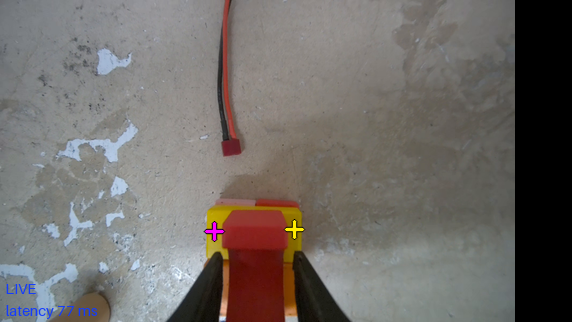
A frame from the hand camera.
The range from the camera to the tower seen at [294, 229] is 11.1 centimeters.
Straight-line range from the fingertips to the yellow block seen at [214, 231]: 3.1 centimeters.
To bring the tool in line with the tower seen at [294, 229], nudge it right.
